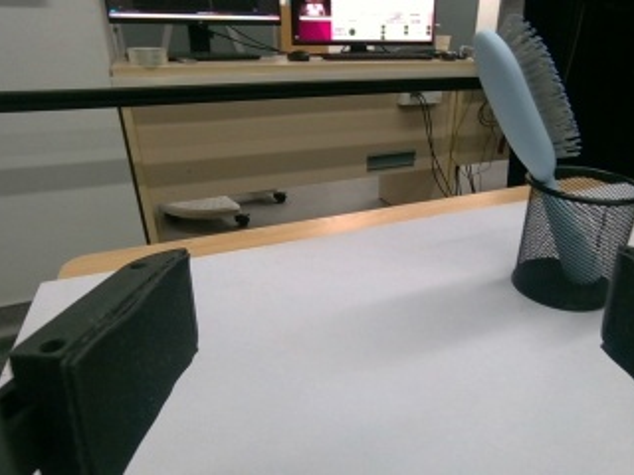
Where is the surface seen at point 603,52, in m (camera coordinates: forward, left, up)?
(1.329, -0.942, 0.611)

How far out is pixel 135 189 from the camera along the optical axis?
4.552ft

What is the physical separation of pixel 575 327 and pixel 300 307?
0.706ft

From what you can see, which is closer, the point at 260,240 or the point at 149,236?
the point at 260,240

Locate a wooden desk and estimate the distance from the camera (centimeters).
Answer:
(300, 127), 149.9 centimeters

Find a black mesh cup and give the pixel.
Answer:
(579, 238)

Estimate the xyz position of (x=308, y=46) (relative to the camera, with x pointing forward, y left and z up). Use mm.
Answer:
(1732, 32, 768)

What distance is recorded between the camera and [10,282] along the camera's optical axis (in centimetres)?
137.6

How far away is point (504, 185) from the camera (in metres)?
1.919

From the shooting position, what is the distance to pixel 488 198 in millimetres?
631

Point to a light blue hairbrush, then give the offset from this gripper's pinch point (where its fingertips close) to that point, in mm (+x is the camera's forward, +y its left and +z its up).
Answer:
(522, 90), offset (162, -117, 106)

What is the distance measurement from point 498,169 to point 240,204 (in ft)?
4.243

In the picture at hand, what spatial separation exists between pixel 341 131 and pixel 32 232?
3.349 ft

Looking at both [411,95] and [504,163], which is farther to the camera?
[504,163]

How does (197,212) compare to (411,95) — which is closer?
(411,95)

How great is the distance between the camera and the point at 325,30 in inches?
67.32

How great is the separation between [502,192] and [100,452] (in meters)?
0.679

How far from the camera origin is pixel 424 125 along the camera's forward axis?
5.394 feet

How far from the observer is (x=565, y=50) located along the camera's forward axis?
1.327 m

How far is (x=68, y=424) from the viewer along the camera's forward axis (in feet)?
0.193
